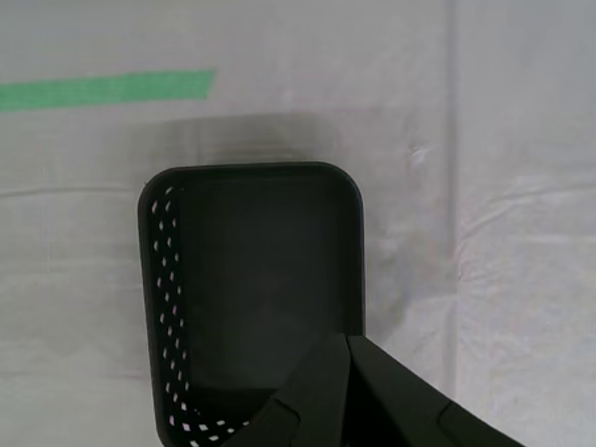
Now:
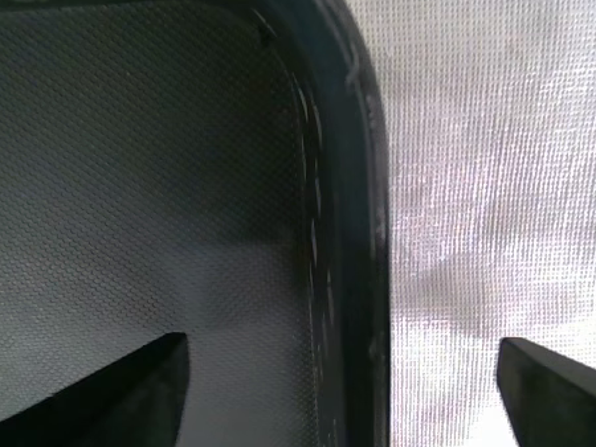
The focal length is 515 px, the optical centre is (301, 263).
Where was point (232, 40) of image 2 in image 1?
[331, 187]
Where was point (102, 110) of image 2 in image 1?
[294, 204]
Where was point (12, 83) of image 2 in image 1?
[271, 196]
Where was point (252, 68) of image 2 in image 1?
[336, 194]
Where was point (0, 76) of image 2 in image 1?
[268, 194]
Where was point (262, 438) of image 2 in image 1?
[331, 317]
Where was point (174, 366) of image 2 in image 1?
on the gripper
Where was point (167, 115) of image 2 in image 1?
[312, 206]
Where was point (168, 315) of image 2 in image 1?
[304, 267]
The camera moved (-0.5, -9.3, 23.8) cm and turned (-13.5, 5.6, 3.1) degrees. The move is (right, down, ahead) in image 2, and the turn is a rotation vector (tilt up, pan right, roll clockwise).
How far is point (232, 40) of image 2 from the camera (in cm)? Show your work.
Same point in image 1: (331, 187)
Lens distortion: small
Corrected for the turn = (331, 187) rotated by (13.5, -5.6, -3.1) degrees = (273, 56)
Disparity in x = 273 - 232 = 41 px
Pixels from centre = 273 - 301 = -28 px
Depth = (focal length * move right - pixels from centre * move ahead) / disparity = (515 * (-0.5) - (-28) * 23.8) / 41 = (-257.5 - (-666.4)) / 41 = 408.9 / 41 = 10.0 cm
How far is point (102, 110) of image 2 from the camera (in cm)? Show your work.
Same point in image 1: (294, 204)
Lens distortion: small
Corrected for the turn = (294, 204) rotated by (13.5, -5.6, -3.1) degrees = (235, 76)
Disparity in x = 235 - 102 = 133 px
Pixels from centre = 235 - 301 = -66 px
Depth = (focal length * move right - pixels from centre * move ahead) / disparity = (515 * (-0.5) - (-66) * 23.8) / 133 = (-257.5 - (-1570.8)) / 133 = 1313.3 / 133 = 9.9 cm
